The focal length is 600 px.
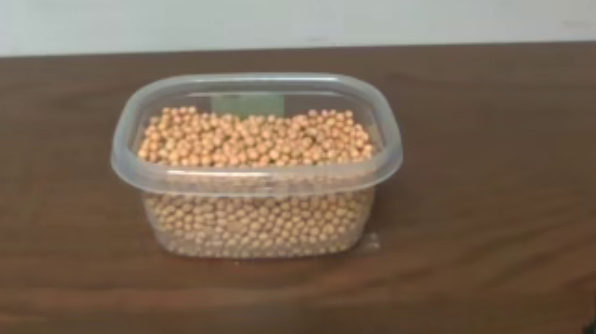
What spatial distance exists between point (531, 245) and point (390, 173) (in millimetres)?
113

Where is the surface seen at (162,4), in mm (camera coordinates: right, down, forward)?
(-132, -158, 575)

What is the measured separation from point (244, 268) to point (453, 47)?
14.89 inches

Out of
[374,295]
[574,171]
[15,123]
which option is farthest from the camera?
[15,123]

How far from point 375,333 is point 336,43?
1.231 ft

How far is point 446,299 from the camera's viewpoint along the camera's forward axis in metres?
0.329

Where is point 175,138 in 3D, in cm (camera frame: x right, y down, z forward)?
(-7.3, -1.7, 35.8)

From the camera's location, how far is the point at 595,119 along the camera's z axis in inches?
19.50

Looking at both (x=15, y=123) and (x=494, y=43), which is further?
(x=494, y=43)

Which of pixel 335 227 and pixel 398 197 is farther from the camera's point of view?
pixel 398 197

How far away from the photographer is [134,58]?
23.46 inches

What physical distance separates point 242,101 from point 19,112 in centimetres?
23.0

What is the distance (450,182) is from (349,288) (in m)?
0.126

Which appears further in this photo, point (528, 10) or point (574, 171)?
point (528, 10)

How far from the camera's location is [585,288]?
1.103 feet

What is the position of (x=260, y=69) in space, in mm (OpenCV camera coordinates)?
(-36, -94, 574)

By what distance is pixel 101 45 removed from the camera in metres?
0.589

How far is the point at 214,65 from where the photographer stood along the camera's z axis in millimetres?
577

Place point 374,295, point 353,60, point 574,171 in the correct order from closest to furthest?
point 374,295 → point 574,171 → point 353,60

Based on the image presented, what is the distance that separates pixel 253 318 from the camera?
317 mm

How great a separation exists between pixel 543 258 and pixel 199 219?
0.654 feet

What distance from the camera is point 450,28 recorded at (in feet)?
2.048

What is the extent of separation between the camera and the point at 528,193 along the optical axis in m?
0.409
